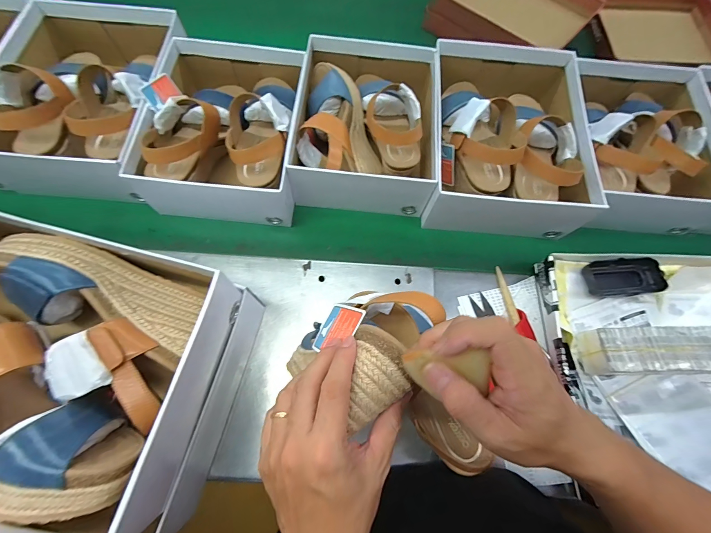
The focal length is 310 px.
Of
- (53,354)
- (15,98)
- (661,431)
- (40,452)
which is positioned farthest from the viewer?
(15,98)

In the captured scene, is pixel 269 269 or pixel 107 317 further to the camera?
pixel 269 269

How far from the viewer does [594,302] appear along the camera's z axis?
459mm

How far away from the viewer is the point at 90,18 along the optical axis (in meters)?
0.542

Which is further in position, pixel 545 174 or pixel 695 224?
pixel 695 224

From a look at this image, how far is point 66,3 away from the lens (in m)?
0.520

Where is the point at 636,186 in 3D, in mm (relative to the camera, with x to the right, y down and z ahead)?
(417, -119, 467)

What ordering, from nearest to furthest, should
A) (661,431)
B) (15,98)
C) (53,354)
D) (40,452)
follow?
(40,452) → (53,354) → (661,431) → (15,98)

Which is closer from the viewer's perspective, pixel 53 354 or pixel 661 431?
pixel 53 354

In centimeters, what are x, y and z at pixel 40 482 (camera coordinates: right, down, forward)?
(-22.1, 15.1, 22.1)

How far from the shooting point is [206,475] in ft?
1.258

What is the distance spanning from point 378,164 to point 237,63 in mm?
296

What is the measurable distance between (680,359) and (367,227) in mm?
448

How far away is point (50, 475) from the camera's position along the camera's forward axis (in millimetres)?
222

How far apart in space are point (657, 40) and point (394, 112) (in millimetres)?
880

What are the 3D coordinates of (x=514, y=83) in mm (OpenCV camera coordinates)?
(288, -332, 570)

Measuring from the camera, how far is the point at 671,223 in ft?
1.656

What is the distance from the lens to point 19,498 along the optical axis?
223 millimetres

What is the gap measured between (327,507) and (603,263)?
48.1cm

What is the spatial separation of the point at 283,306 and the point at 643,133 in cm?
60.4

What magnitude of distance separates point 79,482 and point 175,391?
8.2 centimetres

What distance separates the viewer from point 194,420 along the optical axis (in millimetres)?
309

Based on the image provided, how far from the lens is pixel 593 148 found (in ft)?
1.532
